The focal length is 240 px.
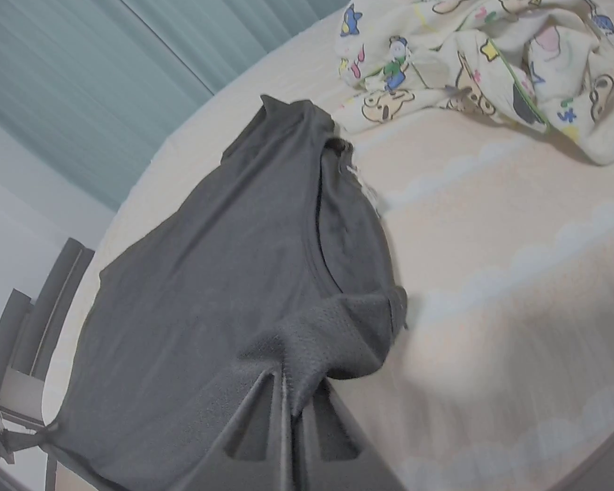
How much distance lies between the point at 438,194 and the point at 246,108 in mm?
518

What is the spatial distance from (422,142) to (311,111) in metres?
0.146

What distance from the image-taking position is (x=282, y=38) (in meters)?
1.132

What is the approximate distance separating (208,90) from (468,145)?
1673 millimetres

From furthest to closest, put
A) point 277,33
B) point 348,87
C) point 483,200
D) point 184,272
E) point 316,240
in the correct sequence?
1. point 277,33
2. point 348,87
3. point 184,272
4. point 316,240
5. point 483,200

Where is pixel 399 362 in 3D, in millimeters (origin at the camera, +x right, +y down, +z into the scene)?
(47, 58, 112)

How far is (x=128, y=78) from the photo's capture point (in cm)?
114.5

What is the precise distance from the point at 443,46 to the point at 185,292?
314 mm

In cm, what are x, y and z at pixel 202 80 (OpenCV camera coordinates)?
(-64.5, -105.0, 126.9)

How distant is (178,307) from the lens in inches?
8.99

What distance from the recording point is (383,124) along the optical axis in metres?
0.211

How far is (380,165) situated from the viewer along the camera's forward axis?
18.8 centimetres

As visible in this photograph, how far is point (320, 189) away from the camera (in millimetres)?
195

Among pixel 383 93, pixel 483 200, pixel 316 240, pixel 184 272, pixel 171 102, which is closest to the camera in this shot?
pixel 483 200

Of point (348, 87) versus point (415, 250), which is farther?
point (348, 87)

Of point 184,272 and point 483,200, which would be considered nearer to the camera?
point 483,200

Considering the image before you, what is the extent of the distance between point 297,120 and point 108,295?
43.7cm

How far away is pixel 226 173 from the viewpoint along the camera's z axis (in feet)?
0.999

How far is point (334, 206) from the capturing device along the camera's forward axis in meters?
0.175

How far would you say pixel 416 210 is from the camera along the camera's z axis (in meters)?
0.151

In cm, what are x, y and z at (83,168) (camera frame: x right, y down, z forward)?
(-198.9, -69.4, 158.1)

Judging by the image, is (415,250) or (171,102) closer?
(415,250)

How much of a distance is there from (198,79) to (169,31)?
361mm
